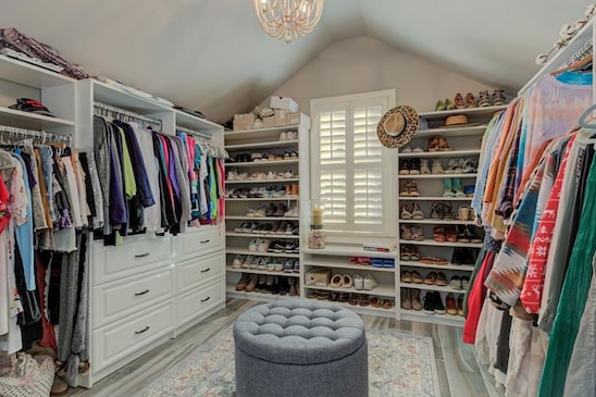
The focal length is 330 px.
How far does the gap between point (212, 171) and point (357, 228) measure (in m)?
1.72

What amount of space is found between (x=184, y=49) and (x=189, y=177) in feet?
3.49

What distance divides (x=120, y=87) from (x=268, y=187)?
196 centimetres

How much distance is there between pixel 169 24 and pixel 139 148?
0.98 metres

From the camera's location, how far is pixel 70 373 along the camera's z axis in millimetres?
1963

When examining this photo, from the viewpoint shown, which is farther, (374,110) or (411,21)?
(374,110)

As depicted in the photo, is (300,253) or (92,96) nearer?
(92,96)

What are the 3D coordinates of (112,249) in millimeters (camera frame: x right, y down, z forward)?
(-1249, 344, 2145)

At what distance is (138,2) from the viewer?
2094mm

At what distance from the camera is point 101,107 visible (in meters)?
2.25

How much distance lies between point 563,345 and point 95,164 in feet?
7.43

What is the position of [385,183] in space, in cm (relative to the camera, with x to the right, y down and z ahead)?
(94, -16, 360)

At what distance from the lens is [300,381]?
1.59 meters

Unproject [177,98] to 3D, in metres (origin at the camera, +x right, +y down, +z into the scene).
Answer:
(-1.18, -0.98, 3.15)

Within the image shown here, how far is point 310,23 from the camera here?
1879 mm

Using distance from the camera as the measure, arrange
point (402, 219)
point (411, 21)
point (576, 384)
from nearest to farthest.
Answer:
point (576, 384) → point (411, 21) → point (402, 219)

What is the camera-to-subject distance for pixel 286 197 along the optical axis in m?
3.62

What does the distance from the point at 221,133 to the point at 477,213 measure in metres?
2.56

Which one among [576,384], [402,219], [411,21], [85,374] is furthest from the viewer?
[402,219]

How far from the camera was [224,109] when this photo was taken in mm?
3803

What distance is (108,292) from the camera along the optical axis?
211 centimetres

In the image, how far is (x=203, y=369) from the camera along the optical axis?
2241mm

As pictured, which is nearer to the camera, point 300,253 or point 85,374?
point 85,374
